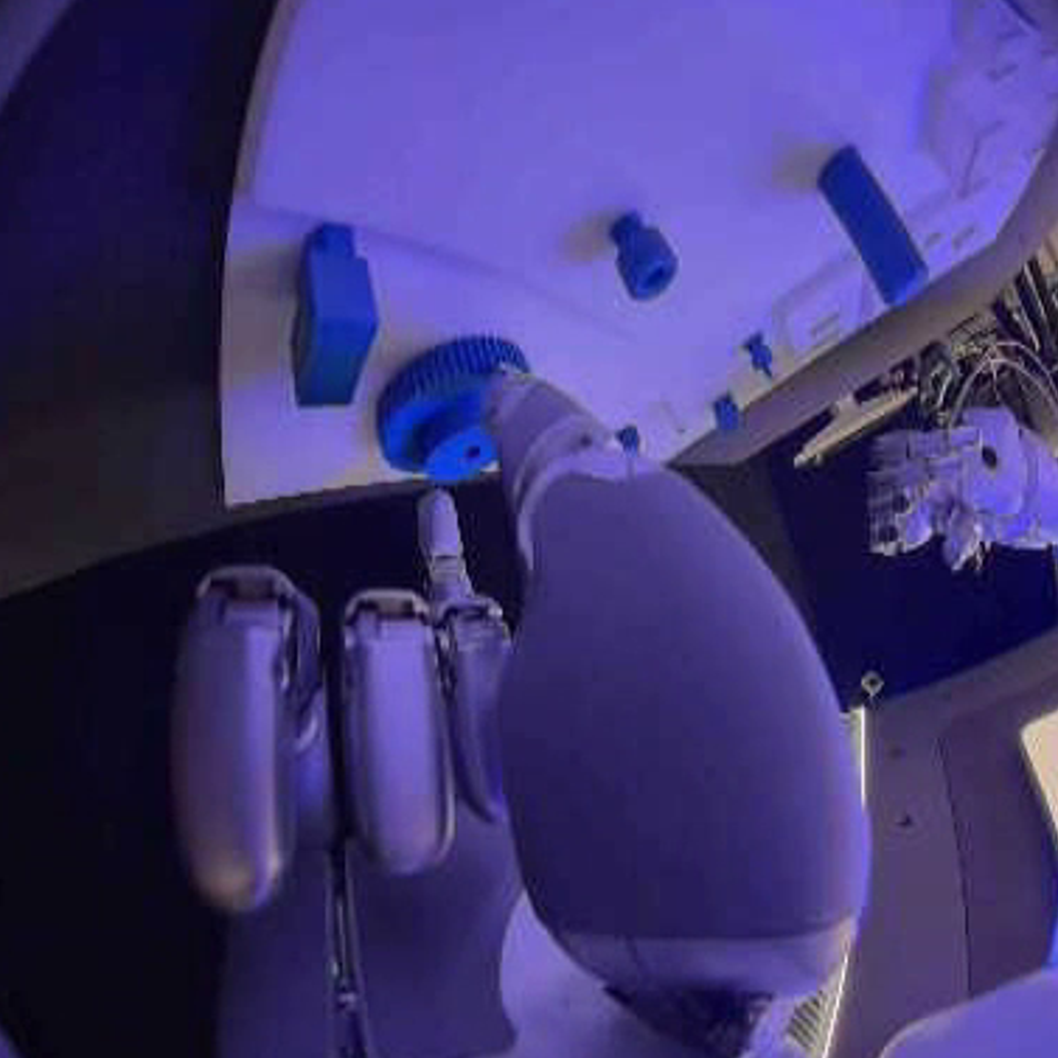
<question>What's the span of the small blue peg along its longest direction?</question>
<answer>Somewhere around 1.8 cm.</answer>
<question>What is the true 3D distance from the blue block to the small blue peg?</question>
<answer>It comes to 6.4 cm.</answer>
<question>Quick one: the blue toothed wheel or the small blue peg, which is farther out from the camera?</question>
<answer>I think the blue toothed wheel.</answer>
